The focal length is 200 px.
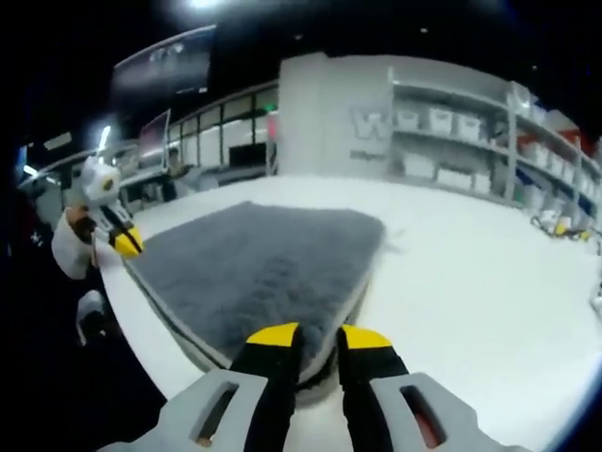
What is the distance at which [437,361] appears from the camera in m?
0.106

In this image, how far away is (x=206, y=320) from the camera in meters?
0.128

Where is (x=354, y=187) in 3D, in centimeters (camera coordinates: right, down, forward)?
(17.0, -19.3, 80.6)

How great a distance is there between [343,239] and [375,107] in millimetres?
2822

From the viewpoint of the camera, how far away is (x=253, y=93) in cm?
342.7

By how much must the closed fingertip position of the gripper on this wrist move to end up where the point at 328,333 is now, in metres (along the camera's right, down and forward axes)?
(-0.001, 0.011, -0.006)

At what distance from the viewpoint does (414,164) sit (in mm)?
2126

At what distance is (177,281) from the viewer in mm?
176

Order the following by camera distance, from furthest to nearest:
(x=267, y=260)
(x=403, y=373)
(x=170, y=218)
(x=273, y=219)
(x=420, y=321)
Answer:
(x=170, y=218) > (x=273, y=219) > (x=267, y=260) > (x=420, y=321) > (x=403, y=373)

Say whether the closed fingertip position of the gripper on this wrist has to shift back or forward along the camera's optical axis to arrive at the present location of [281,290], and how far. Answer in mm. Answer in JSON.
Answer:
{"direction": "forward", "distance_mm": 38}

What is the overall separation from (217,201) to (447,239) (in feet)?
2.090

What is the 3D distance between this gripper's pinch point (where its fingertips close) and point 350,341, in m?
0.040

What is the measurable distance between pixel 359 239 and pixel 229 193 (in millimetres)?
616

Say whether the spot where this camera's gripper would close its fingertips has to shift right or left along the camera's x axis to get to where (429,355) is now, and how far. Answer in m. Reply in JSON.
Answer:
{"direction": "right", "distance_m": 0.077}

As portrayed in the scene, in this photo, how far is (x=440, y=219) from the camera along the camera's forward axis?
1.394ft

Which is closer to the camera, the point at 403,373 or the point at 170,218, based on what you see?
the point at 403,373

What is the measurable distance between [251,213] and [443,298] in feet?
1.207

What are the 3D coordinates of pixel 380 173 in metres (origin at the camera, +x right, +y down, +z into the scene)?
(0.929, -0.838, 2.576)

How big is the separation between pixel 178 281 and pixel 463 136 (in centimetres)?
245.1

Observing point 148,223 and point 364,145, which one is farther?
point 364,145

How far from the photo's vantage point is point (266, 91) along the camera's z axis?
3304 millimetres

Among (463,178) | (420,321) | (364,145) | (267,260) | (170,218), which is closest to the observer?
(420,321)

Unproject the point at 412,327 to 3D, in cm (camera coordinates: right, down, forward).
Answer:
(8.5, 8.0, 14.4)

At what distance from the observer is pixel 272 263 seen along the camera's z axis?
0.687 feet

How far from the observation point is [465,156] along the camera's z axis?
1832mm

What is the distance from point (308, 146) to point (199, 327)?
2.973 m

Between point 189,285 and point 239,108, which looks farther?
point 239,108
